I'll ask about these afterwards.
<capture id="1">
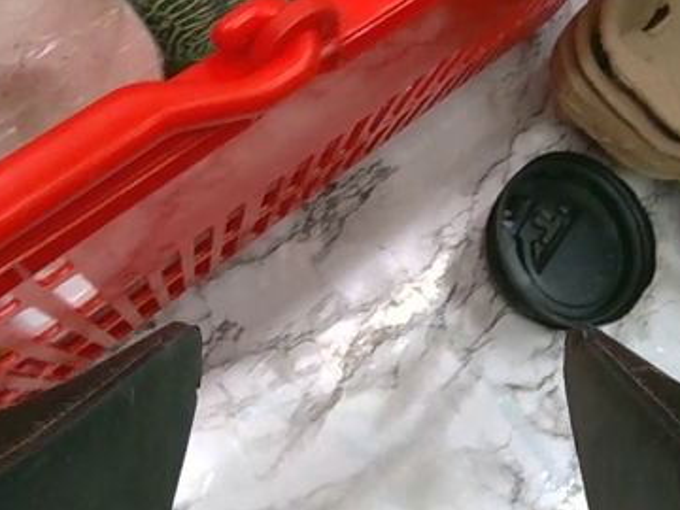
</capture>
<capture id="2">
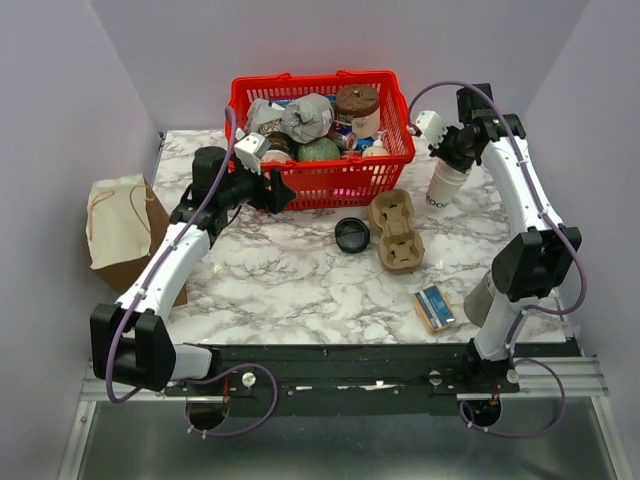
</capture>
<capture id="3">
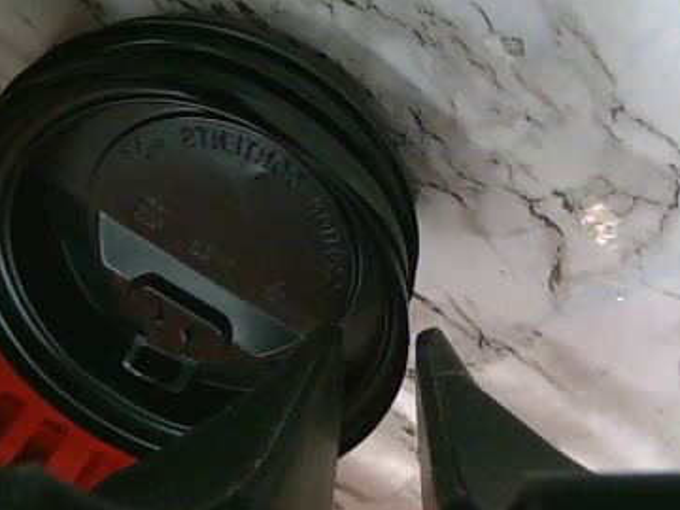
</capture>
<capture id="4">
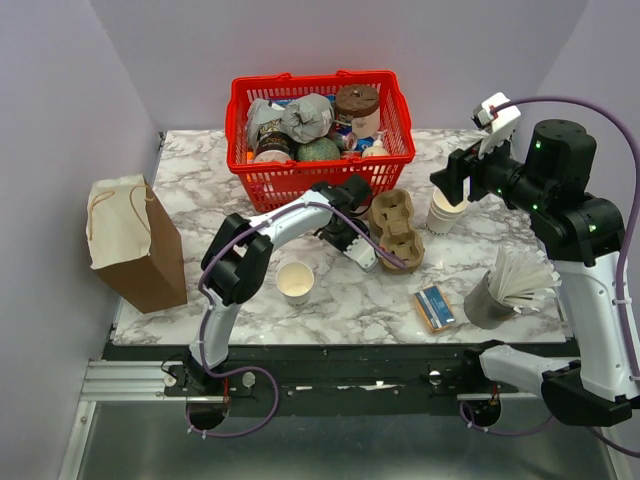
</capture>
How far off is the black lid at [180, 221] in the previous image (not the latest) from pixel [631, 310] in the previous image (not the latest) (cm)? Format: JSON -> {"estimate_cm": 10.5}
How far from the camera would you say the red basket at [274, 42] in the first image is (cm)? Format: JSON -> {"estimate_cm": 14.1}
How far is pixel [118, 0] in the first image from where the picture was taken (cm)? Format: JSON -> {"estimate_cm": 20.9}
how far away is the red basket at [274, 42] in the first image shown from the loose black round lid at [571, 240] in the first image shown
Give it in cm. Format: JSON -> {"estimate_cm": 27.9}
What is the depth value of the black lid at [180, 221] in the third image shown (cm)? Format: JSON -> {"estimate_cm": 15.1}
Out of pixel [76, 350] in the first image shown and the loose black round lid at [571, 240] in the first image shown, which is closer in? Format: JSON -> {"estimate": "pixel [76, 350] in the first image shown"}
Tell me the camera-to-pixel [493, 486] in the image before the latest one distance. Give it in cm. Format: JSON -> {"estimate_cm": 7.1}
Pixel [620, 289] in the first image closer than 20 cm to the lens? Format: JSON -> {"estimate": false}
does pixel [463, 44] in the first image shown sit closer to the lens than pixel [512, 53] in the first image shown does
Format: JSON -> {"estimate": true}
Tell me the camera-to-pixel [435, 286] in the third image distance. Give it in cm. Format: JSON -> {"estimate_cm": 18.4}
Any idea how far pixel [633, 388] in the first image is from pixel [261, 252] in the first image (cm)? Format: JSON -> {"estimate_cm": 29.7}
